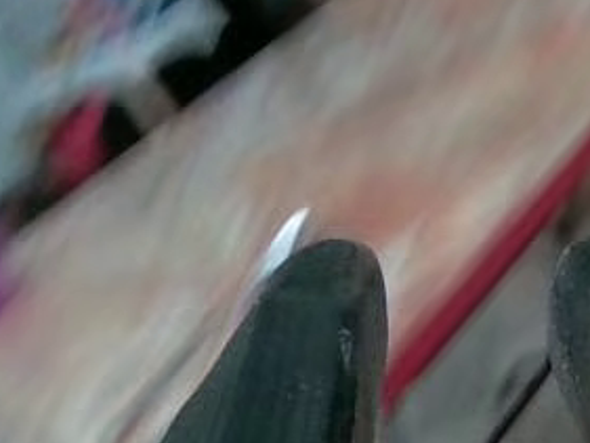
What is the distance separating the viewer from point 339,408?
0.07 meters

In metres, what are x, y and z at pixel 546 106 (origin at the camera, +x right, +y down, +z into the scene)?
(0.176, -0.081, 0.580)

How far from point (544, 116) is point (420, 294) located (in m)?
0.19

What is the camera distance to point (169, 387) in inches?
20.65

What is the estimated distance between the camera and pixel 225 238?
69.4 centimetres

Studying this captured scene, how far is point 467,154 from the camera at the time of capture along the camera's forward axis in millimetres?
581

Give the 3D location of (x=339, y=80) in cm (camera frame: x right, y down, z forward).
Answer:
(5.0, -15.4, 93.8)

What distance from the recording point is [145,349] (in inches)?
23.17

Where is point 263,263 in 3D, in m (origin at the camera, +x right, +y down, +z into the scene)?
(-0.020, 0.029, 0.605)

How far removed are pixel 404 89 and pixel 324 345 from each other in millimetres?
737

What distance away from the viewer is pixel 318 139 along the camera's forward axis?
0.80m

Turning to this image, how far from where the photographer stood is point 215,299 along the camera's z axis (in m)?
0.60

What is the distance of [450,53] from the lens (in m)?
0.81

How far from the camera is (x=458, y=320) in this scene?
0.45m

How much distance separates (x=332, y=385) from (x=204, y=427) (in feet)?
0.03
